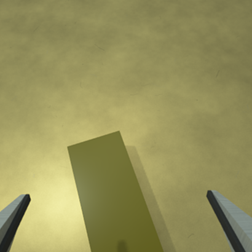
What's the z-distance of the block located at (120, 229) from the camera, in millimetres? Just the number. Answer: 172
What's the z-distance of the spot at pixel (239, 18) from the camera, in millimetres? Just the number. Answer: 356
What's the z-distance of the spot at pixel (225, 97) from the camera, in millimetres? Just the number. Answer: 282
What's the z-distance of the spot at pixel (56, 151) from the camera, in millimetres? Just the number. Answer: 248
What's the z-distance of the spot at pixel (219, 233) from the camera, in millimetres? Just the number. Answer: 204
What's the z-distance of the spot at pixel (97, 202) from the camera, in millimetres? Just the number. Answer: 183
